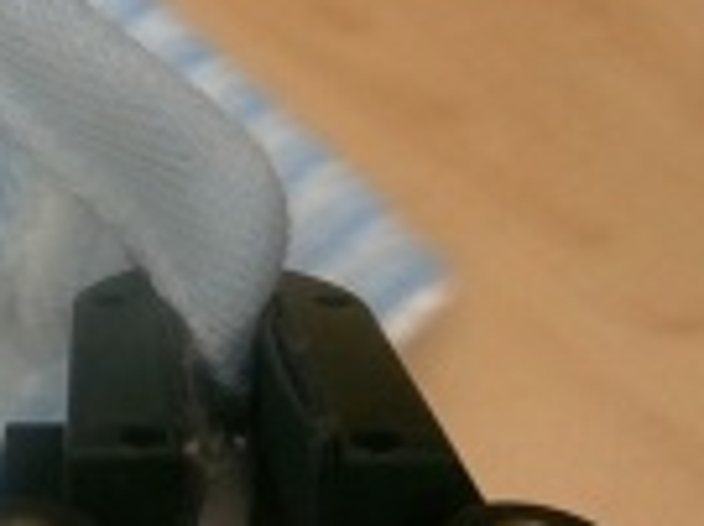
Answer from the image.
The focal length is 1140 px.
In camera coordinates, the spot at (x=320, y=7) has a depth of 12.3 inches.
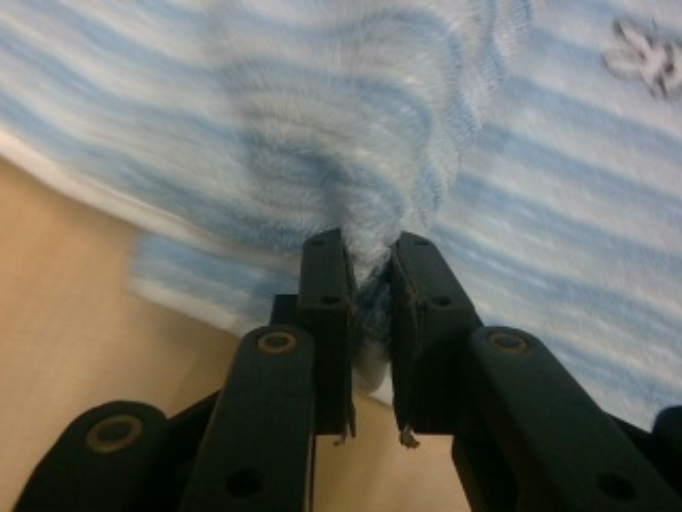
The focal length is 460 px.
In camera coordinates, the spot at (x=414, y=395) has a depth of 3.2 inches.
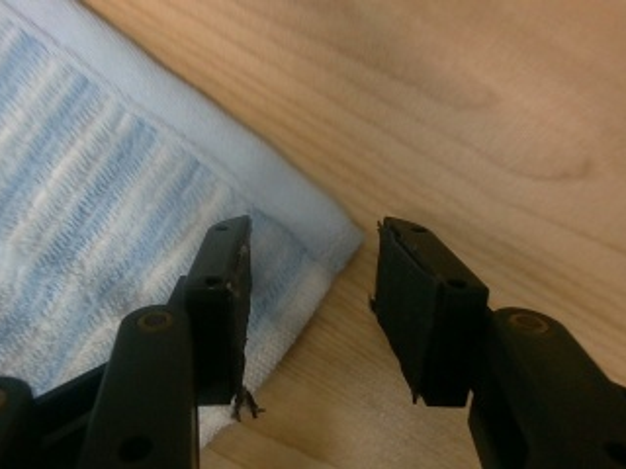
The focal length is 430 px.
In camera coordinates, the spot at (x=337, y=22) has a depth of 4.5 inches.
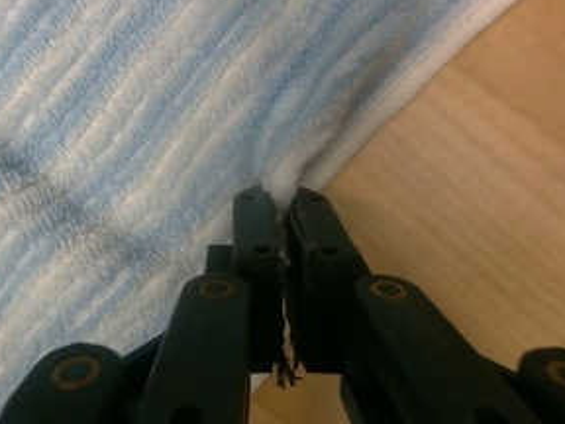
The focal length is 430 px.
In camera coordinates, the spot at (x=16, y=138) has a depth of 3.6 inches.
